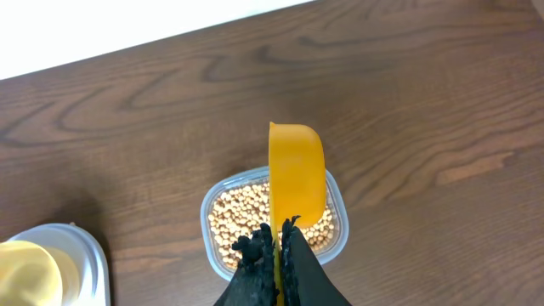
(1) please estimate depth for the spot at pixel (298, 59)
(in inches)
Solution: roughly 17.8 inches
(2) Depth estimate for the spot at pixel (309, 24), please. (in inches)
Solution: roughly 18.5 inches
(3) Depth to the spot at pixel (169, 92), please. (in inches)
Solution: roughly 17.2 inches
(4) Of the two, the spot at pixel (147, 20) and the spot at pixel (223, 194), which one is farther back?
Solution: the spot at pixel (147, 20)
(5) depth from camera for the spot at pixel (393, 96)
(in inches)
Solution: roughly 17.0 inches
